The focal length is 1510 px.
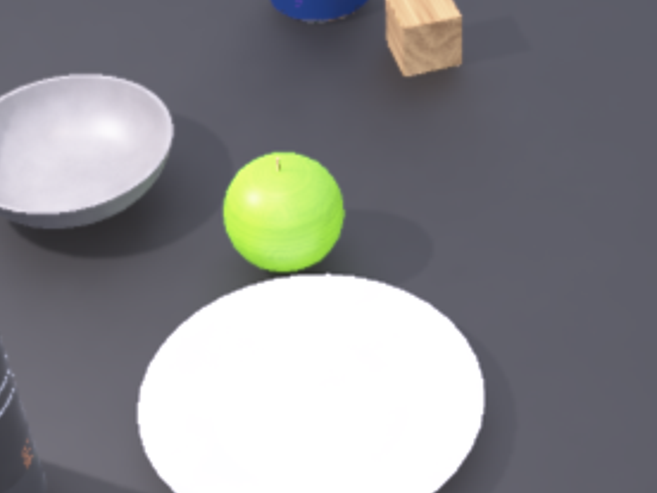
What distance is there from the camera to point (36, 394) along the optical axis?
97.2 centimetres

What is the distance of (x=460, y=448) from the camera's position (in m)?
0.90

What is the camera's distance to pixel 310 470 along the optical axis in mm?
907

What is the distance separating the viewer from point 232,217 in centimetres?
100.9

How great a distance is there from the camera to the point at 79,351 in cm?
99.9

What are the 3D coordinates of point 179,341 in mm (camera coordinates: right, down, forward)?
(-97, 62, 976)

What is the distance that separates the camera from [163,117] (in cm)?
111.6

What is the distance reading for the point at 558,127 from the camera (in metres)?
1.14

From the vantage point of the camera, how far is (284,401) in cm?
94.9

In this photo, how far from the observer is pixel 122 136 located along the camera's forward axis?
114.6 cm
